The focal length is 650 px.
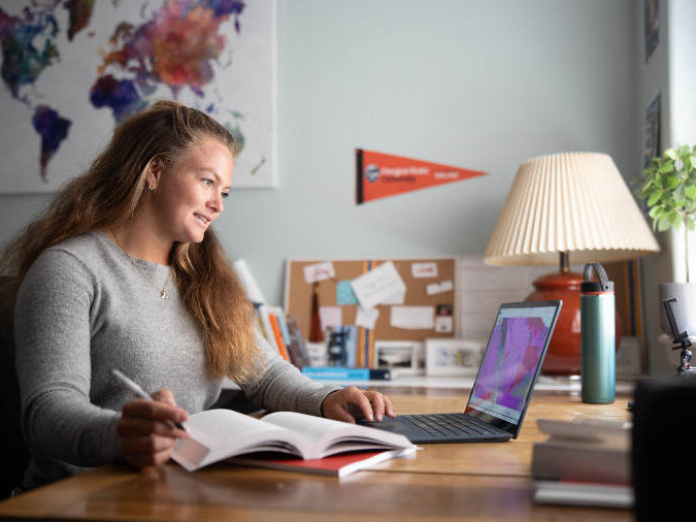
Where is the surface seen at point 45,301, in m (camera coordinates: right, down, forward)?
(-0.45, 0.06, 0.99)

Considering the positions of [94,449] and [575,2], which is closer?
[94,449]

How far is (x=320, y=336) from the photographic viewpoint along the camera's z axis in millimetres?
2242

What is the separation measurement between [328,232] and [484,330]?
25.4 inches

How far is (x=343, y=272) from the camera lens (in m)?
2.28

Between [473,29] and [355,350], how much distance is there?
3.89ft

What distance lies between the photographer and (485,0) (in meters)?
2.24

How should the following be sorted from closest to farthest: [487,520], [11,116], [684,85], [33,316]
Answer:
1. [487,520]
2. [33,316]
3. [684,85]
4. [11,116]

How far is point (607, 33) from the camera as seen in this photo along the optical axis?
2.14 m

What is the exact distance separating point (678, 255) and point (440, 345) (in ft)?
2.51

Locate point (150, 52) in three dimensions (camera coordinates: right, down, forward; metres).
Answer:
(-0.74, -0.78, 2.46)

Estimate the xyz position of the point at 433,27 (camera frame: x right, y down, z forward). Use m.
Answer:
(0.30, -0.82, 2.29)

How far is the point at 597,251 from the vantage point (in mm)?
1874

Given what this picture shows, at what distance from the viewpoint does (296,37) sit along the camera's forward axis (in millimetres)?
2400

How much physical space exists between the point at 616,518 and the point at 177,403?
828mm

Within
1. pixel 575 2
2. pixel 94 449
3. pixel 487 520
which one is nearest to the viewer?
pixel 487 520

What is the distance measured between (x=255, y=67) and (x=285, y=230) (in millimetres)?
604

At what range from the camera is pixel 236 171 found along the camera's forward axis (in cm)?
238

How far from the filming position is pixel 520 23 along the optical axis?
2.21 meters

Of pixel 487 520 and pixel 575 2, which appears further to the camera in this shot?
pixel 575 2

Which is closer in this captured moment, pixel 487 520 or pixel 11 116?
pixel 487 520

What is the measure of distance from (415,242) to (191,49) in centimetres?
110

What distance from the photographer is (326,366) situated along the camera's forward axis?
207 centimetres
